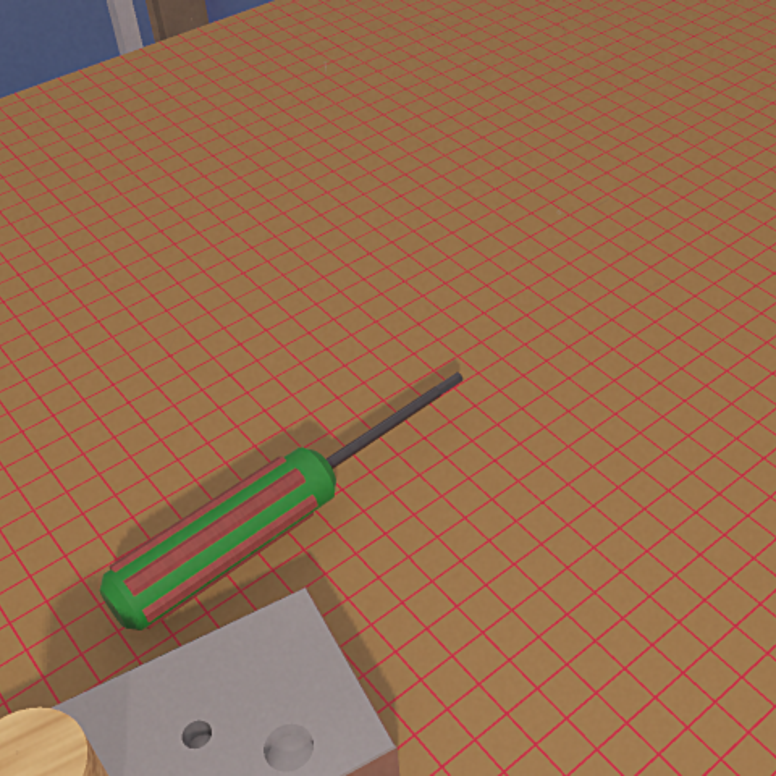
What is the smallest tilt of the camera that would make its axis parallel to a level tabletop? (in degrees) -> 46
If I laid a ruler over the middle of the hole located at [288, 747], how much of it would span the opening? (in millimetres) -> 12
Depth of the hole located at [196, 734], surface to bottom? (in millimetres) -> 7
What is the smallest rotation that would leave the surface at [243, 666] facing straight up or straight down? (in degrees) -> 0
